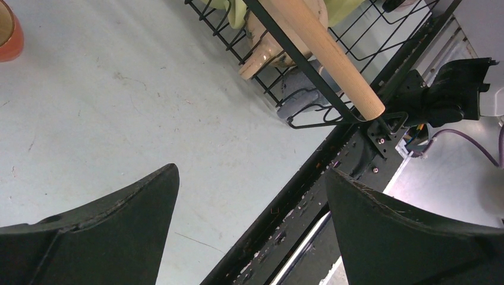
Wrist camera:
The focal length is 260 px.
### Measuring horizontal pixel position from the image's left edge, is the orange-red mug located at (13,44) nearer to that edge than the tan cup located at (268,50)?
yes

### If the tan cup located at (268,50) is going to bump into the orange-red mug located at (13,44) by moving sideways, it has to move which way in the picture, left or right?
left

